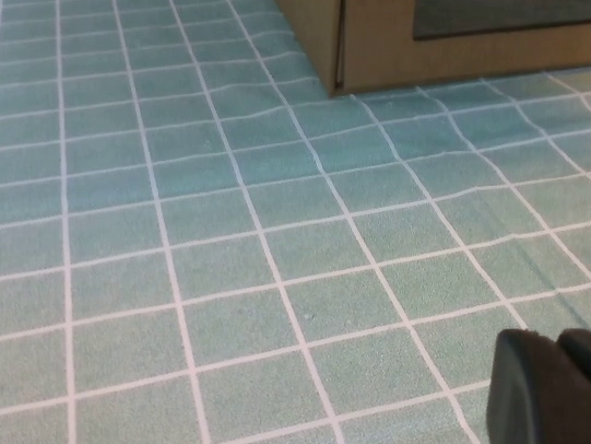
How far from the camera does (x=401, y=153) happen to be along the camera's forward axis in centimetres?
38.9

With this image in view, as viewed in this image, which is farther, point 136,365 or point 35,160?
point 35,160

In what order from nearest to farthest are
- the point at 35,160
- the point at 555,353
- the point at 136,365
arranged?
the point at 555,353 → the point at 136,365 → the point at 35,160

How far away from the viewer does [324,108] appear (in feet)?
1.40

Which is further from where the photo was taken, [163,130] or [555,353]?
[163,130]

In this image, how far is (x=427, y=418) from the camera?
0.25 m

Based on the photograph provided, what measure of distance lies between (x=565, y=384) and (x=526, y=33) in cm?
39.2

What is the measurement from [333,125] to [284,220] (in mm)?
96

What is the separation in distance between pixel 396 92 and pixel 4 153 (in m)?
0.25

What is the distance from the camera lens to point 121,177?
0.37m

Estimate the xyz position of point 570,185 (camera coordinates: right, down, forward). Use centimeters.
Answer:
(15.1, -2.0, 36.7)

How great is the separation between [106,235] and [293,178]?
0.10m

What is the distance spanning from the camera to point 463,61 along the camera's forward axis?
1.445 ft

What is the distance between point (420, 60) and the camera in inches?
17.01

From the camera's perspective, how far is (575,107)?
1.409 ft

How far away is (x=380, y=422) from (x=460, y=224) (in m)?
0.13

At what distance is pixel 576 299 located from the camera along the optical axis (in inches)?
11.88

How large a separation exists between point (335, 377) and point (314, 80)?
9.81 inches

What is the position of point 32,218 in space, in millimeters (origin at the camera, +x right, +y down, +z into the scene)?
(-135, -2, 340)

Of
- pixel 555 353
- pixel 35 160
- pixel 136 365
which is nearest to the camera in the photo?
pixel 555 353

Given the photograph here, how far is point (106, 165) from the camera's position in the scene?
37.7 cm

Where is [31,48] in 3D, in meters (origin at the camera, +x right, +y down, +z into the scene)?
(-0.194, -0.127, 0.492)

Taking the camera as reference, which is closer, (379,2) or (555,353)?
(555,353)
